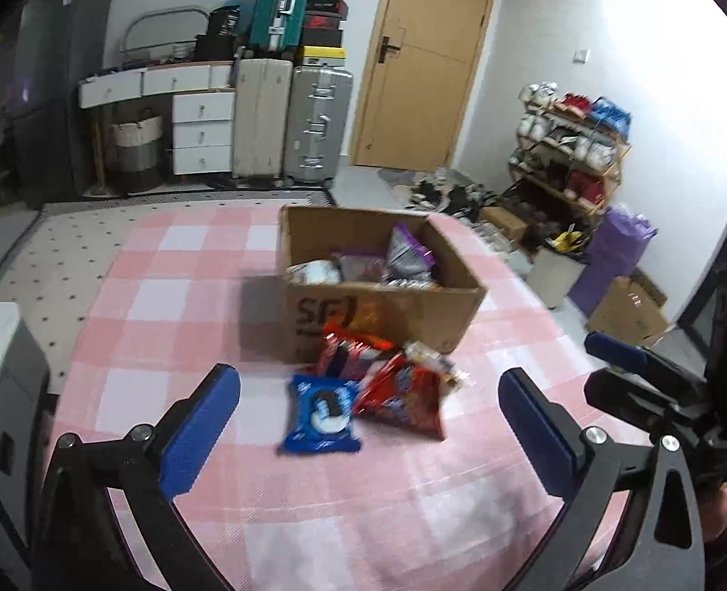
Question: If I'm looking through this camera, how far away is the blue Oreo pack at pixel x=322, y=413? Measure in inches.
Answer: That's 10.4 in.

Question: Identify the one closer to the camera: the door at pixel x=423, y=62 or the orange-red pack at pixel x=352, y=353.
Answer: The orange-red pack, it seems.

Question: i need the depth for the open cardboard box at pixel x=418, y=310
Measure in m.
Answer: It's 0.307 m away.

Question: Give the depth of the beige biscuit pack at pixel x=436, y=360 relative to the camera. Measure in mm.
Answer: Depth: 281 mm.

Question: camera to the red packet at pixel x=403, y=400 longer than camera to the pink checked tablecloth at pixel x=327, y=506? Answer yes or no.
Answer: Yes

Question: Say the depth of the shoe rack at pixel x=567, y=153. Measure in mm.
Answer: Close to 1478 mm.

